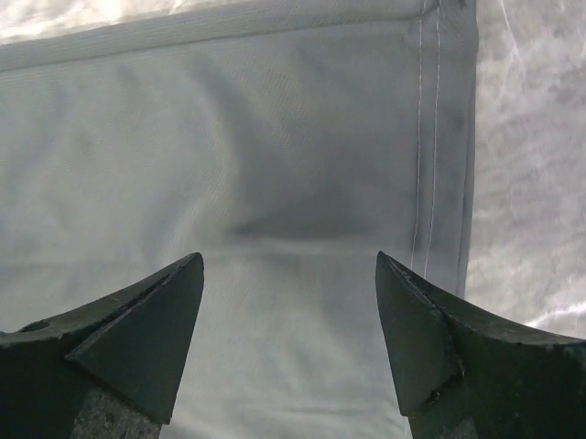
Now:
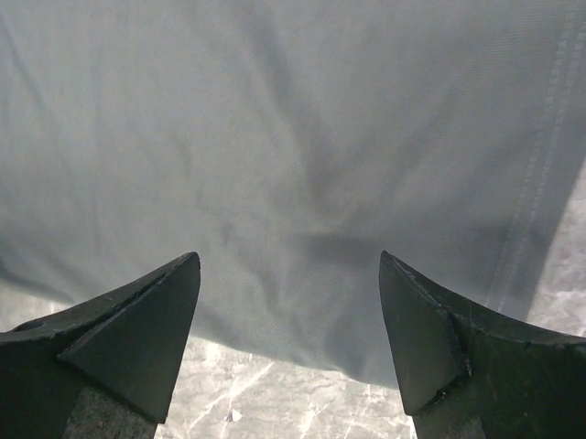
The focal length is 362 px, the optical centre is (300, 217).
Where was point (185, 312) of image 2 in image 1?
on the gripper
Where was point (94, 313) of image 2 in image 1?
on the gripper
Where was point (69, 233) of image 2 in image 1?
out of view
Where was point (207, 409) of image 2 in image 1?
out of view
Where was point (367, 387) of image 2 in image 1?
out of view
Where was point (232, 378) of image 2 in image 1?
out of view
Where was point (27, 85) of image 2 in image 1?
hidden
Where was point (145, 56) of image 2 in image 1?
hidden
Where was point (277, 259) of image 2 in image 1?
out of view
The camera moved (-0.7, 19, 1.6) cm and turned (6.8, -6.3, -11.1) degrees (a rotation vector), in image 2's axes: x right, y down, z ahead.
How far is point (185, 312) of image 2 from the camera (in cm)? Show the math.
Match in image 1: it moves with the camera, so can't triangulate
Depth by eye ~ 13.1 cm
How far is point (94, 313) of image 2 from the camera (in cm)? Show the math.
Match in image 1: it moves with the camera, so can't triangulate
Depth by eye ~ 8.4 cm
